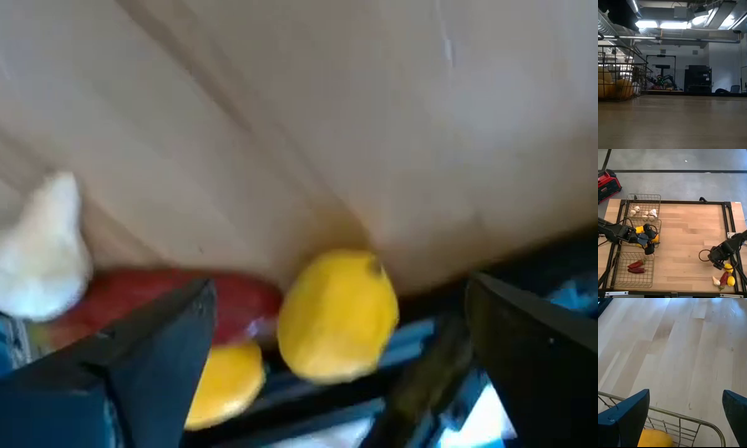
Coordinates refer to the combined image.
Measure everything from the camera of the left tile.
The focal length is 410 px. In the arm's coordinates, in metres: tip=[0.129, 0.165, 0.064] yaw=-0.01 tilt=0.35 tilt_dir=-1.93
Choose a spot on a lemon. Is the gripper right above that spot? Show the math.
Lemon: at (338, 310)
Going straight down, the gripper lands at: (359, 162)
Gap right in the picture ≈ -0.004 m
Gap up in the picture ≈ -0.047 m
Picture right, in the arm's axes = (cos(yaw), sin(yaw)) = (cos(-0.01), sin(-0.01)) = (1.000, -0.010)
Picture up, in the arm's axes = (-sin(yaw), cos(yaw)) = (0.010, 1.000)
Move = gap right · picture right + gap up · picture up = -0.004 · (1.000, -0.010) + (-0.047) · (0.010, 1.000) = (-0.004, -0.047) m
Target = tip + move = (0.129, 0.165) + (-0.004, -0.047) = (0.125, 0.118) m
Length of the move = √((-0.004)² + (-0.047)²) = 0.047 m
Lined up (within 0.02 m)? 0.047 ≥ 0.02, so no
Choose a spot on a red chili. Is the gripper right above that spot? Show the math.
Red chili: at (147, 285)
Going straight down, the gripper lands at: (359, 162)
Gap right in the picture ≈ -0.096 m
Gap up in the picture ≈ -0.064 m
Picture right, in the arm's axes = (cos(yaw), sin(yaw)) = (cos(-0.01), sin(-0.01)) = (1.000, -0.010)
Picture up, in the arm's axes = (-sin(yaw), cos(yaw)) = (0.010, 1.000)
Move = gap right · picture right + gap up · picture up = -0.096 · (1.000, -0.010) + (-0.064) · (0.010, 1.000) = (-0.097, -0.063) m
Target = tip + move = (0.129, 0.165) + (-0.097, -0.063) = (0.032, 0.102) m
Length of the move = √((-0.097)² + (-0.063)²) = 0.116 m
Lined up (within 0.02 m)? 0.116 ≥ 0.02, so no
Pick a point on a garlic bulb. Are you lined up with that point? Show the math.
Garlic bulb: at (31, 259)
Going straight down, the gripper lands at: (359, 162)
Gap right in the picture ≈ -0.130 m
Gap up in the picture ≈ -0.032 m
Picture right, in the arm's axes = (cos(yaw), sin(yaw)) = (cos(-0.01), sin(-0.01)) = (1.000, -0.010)
Picture up, in the arm's axes = (-sin(yaw), cos(yaw)) = (0.010, 1.000)
Move = gap right · picture right + gap up · picture up = -0.130 · (1.000, -0.010) + (-0.032) · (0.010, 1.000) = (-0.130, -0.031) m
Target = tip + move = (0.129, 0.165) + (-0.130, -0.031) = (-0.001, 0.134) m
Length of the move = √((-0.130)² + (-0.031)²) = 0.134 m
Lined up (within 0.02 m)? 0.134 ≥ 0.02, so no
